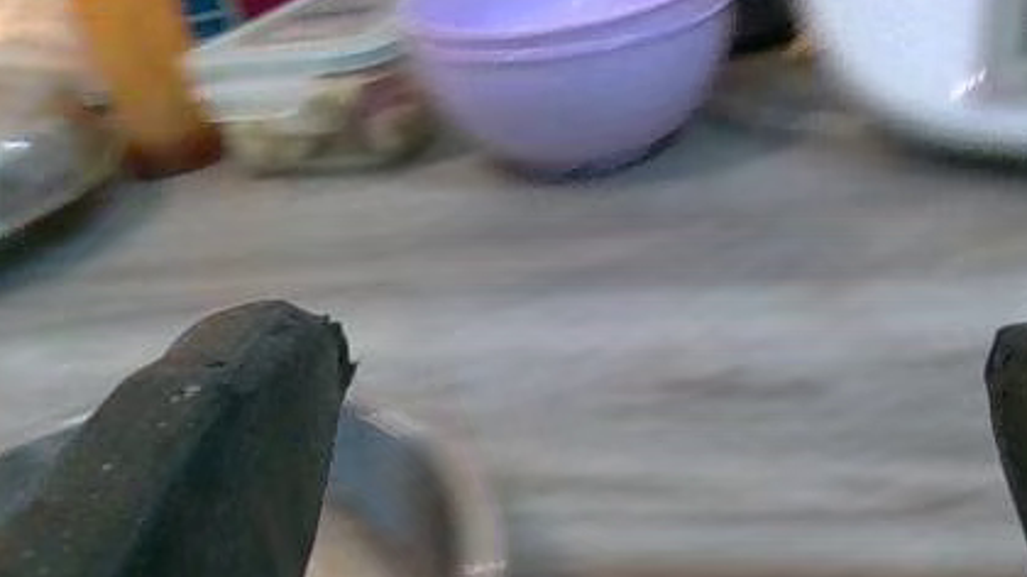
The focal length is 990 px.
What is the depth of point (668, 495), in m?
0.234
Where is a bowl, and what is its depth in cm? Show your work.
Pixel: (558, 111)
Opposite edges: (443, 116), (715, 72)
Span in the image = sqrt((715 - 443)^2 + (116 - 72)^2) = 276 px
Real span: about 11.3 cm
Distance = focal length * real span / span in the image = 990 * 11.3 / 276 = 40.5 cm
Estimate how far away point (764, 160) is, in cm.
40.8
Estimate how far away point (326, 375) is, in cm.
9.4
